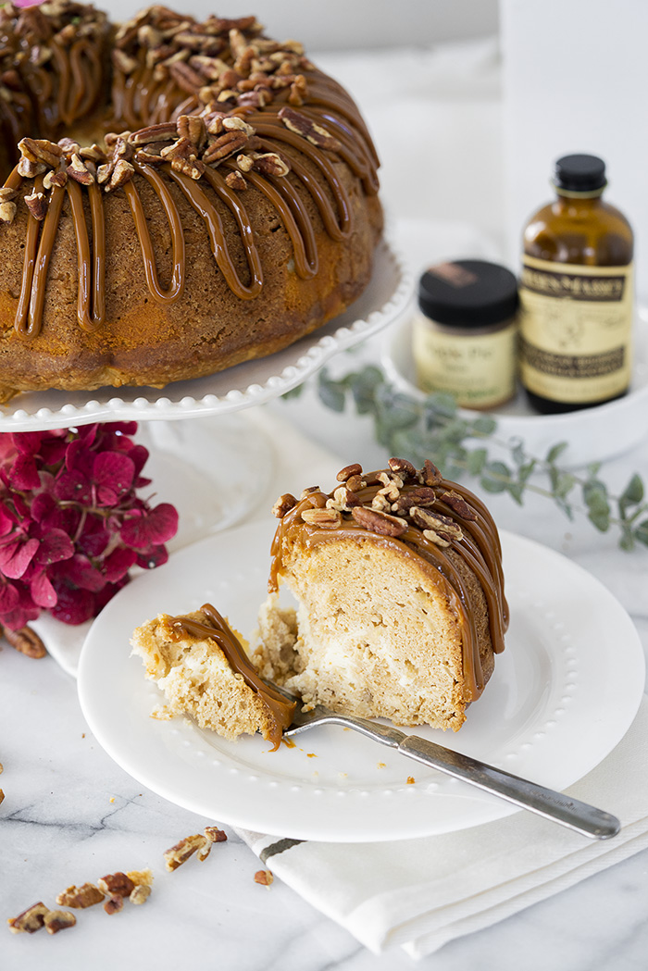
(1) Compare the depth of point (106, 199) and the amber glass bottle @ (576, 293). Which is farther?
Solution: The amber glass bottle @ (576, 293)
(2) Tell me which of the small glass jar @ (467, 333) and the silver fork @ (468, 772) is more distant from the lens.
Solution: The small glass jar
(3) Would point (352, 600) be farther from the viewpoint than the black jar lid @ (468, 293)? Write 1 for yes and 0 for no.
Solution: 0
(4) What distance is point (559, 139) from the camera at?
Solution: 952 millimetres
